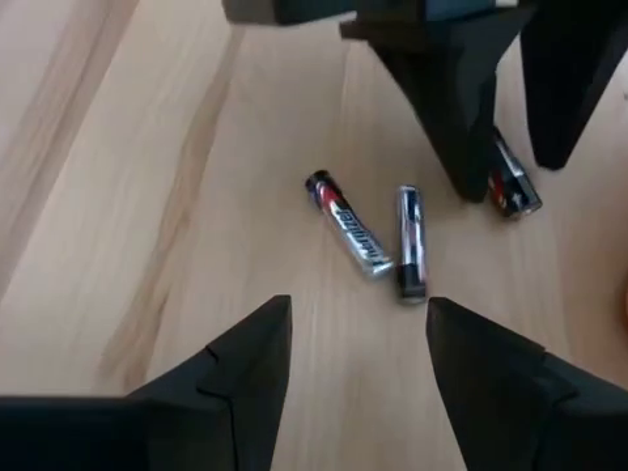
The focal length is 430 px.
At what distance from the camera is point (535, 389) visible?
0.202ft

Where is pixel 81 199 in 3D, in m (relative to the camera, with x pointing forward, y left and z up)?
(0.144, 0.078, 0.012)

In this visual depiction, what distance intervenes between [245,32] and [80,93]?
7.2cm

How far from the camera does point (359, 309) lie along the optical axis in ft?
0.46

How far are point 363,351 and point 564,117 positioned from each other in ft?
0.37

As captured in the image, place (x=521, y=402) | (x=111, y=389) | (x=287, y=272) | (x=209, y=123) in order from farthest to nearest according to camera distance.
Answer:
(x=209, y=123) > (x=287, y=272) > (x=111, y=389) > (x=521, y=402)

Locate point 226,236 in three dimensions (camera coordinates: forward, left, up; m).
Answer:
(0.146, 0.030, 0.000)

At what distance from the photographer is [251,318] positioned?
0.290 feet

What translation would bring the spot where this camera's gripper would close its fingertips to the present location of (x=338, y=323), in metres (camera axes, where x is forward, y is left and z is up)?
(0.029, 0.005, -0.010)

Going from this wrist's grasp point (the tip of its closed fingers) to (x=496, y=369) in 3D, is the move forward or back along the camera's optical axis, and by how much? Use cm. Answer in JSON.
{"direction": "back", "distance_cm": 3.7}

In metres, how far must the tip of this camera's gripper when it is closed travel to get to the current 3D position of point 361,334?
0.03

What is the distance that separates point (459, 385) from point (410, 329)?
55 mm

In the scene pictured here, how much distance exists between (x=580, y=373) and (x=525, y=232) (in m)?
0.11

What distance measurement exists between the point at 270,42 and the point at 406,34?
0.09 meters

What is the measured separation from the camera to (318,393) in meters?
0.13

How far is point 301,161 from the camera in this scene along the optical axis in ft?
0.53

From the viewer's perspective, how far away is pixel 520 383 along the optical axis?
6.5cm

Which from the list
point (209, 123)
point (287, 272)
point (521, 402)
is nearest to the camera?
point (521, 402)

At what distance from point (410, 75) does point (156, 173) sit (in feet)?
0.30

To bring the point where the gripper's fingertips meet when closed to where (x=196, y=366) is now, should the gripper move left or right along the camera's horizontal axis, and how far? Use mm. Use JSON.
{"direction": "left", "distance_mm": 31}

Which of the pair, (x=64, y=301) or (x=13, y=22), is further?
(x=13, y=22)

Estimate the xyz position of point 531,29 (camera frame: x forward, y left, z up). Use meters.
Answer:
(0.155, -0.080, 0.076)

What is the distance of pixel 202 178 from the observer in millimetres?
153

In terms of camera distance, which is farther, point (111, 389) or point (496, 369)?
point (111, 389)

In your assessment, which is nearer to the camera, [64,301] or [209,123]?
[64,301]

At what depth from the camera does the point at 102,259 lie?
13.6 cm

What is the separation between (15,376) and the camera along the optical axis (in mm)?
119
